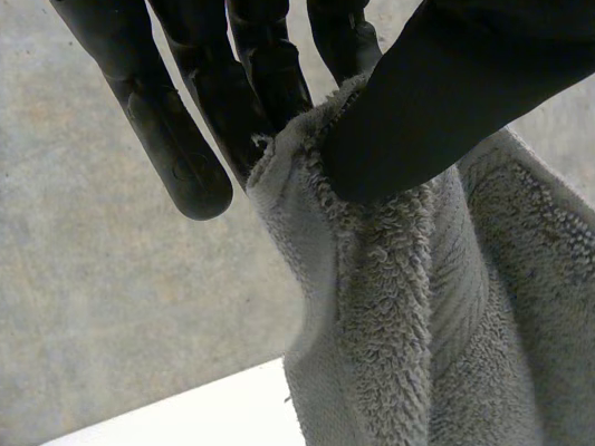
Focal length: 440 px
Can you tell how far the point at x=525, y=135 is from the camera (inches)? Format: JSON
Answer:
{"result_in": 28.7}
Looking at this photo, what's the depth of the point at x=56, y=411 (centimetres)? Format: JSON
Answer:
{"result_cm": 59.9}
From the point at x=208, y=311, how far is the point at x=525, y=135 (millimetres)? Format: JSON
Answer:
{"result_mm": 595}
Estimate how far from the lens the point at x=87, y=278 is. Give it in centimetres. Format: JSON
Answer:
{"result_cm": 58.4}
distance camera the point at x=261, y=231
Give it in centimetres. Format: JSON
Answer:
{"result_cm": 63.4}
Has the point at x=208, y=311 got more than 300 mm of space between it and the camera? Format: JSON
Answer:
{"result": true}
